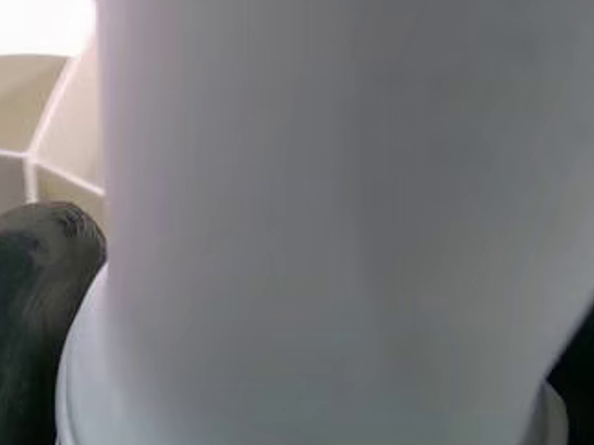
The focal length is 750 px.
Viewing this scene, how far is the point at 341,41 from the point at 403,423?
0.096 feet

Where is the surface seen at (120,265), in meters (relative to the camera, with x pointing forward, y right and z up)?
(0.059, -0.014, -0.003)

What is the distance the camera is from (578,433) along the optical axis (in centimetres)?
6.9

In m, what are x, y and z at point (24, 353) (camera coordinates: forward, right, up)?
(0.062, -0.023, -0.011)

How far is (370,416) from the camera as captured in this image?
0.188 feet

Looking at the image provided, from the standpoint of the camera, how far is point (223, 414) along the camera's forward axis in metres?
0.057

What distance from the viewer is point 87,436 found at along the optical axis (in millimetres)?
62

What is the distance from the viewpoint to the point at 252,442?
0.058 m

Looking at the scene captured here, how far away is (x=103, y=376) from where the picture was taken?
0.202ft

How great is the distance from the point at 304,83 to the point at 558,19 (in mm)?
15

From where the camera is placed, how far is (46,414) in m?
0.064

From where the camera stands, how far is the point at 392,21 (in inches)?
1.72

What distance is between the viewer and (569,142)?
0.166ft

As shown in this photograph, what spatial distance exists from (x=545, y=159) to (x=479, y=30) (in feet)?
0.035

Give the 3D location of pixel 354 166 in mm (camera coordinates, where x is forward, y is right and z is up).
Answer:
(50, 4, 4)
